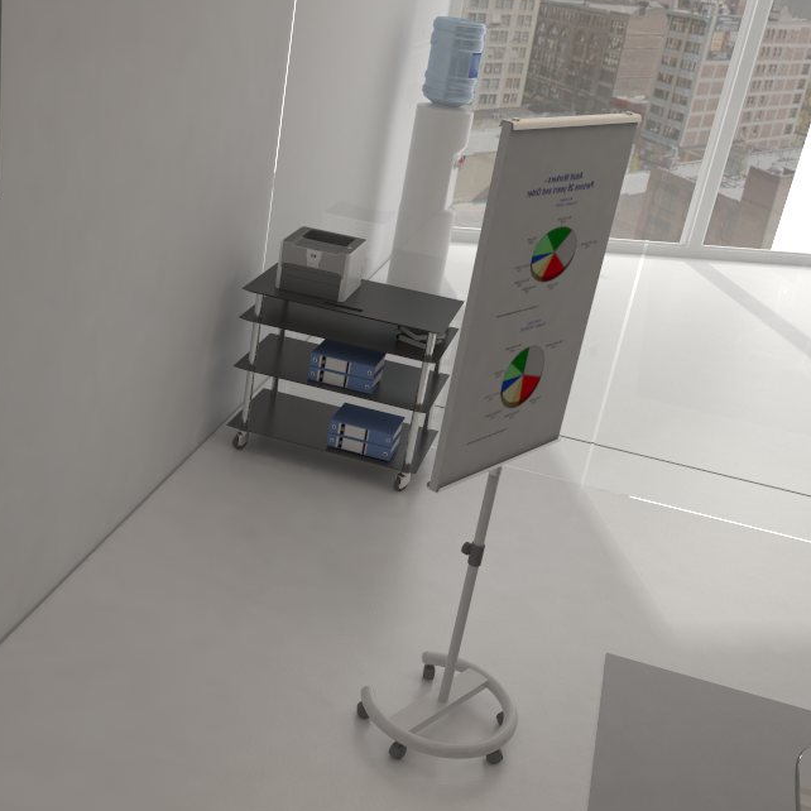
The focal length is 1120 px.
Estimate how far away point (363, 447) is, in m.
5.564
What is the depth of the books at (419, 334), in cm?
539.8
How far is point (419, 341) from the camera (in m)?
5.388
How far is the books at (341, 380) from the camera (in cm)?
551.6
